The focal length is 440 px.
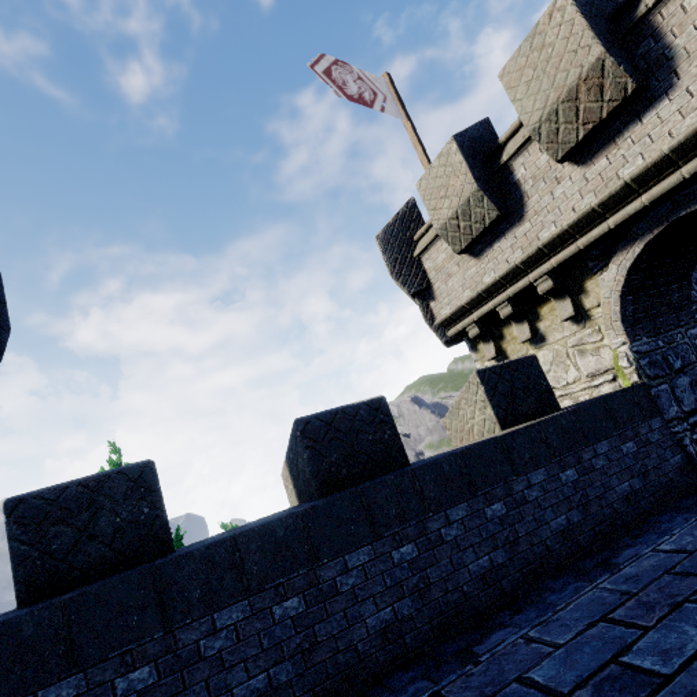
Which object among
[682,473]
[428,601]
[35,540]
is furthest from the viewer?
[682,473]

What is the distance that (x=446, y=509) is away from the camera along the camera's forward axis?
4.97 metres

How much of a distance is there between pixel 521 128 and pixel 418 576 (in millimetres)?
7415

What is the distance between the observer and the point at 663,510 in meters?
6.28

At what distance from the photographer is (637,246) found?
7.03m

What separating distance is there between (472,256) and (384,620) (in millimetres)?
7156

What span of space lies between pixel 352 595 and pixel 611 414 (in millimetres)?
4692

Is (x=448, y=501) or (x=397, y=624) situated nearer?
(x=397, y=624)

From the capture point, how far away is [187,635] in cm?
355

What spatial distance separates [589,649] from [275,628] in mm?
3066

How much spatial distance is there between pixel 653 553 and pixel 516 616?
278 centimetres

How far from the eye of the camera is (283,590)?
3.99 meters

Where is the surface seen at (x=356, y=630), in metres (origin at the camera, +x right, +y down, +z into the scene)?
(0.07, 2.69, 4.11)

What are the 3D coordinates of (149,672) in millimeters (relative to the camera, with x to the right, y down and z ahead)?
(-1608, 2610, 3356)

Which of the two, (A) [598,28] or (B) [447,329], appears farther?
(B) [447,329]

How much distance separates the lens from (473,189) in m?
8.33

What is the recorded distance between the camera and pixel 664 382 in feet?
24.1

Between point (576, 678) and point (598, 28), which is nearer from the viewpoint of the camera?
point (576, 678)

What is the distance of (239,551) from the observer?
3.96m

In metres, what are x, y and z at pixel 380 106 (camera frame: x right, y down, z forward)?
(0.74, -6.01, 11.24)

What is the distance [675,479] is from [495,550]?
3490 mm

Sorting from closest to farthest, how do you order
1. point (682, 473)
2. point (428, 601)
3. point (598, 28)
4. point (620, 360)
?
point (428, 601)
point (598, 28)
point (682, 473)
point (620, 360)

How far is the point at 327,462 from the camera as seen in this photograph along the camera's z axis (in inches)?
208
